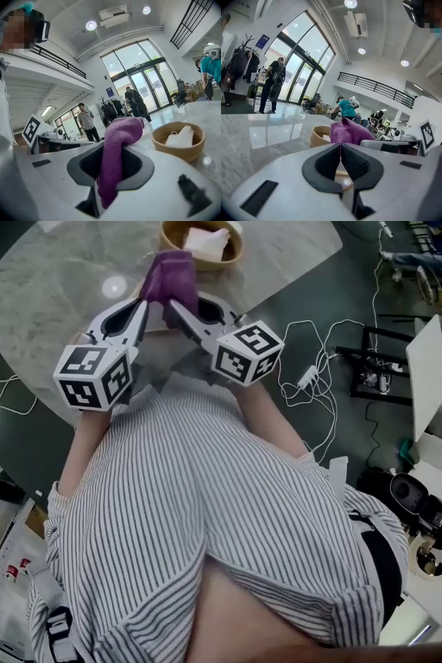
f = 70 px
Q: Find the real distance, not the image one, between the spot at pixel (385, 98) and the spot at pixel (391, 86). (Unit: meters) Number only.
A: 1.11
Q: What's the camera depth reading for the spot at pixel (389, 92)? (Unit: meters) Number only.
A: 3.50
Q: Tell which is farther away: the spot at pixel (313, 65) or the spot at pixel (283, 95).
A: spot at pixel (313, 65)
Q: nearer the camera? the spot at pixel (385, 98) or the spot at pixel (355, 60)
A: spot at pixel (385, 98)
